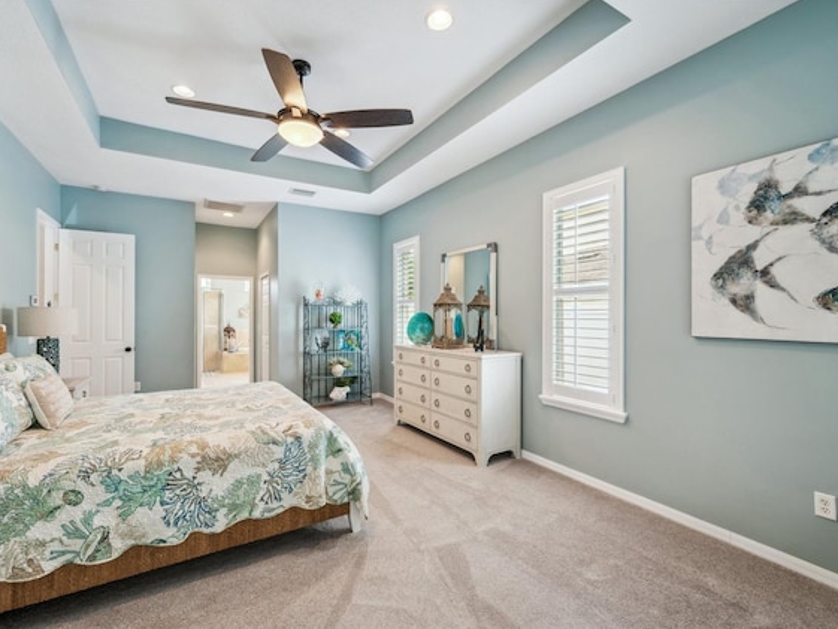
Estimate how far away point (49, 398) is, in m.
2.17
